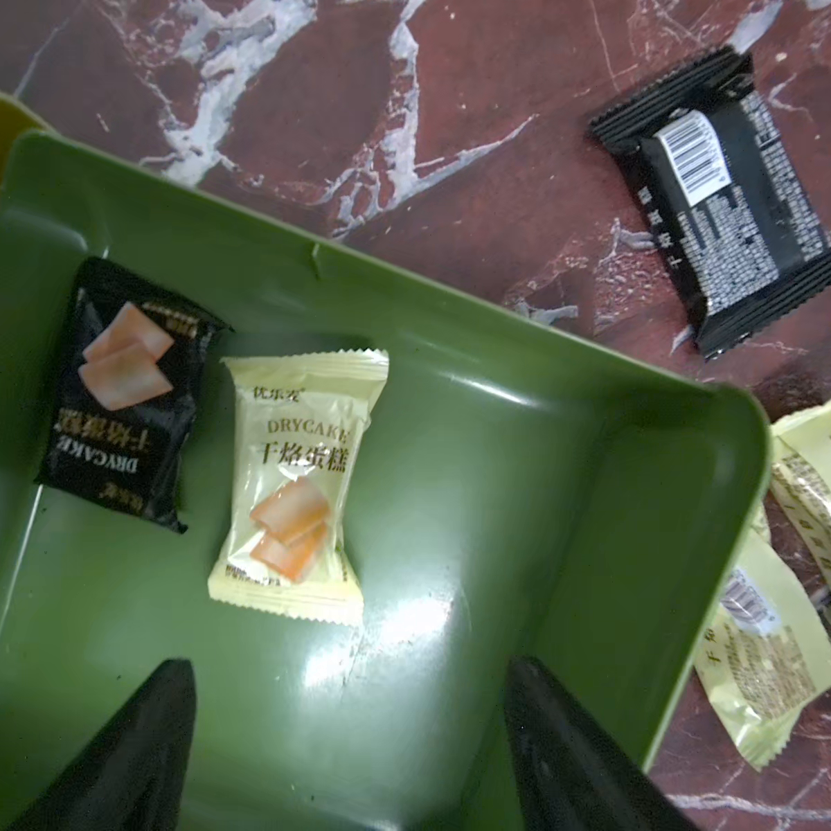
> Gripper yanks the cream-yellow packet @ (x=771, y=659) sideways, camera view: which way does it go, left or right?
left
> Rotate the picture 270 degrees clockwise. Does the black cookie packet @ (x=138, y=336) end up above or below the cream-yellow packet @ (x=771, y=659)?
below
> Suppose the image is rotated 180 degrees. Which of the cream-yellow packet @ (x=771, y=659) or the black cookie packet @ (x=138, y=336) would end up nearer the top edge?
the cream-yellow packet
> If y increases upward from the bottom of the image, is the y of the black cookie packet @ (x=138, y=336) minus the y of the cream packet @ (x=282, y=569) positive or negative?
positive
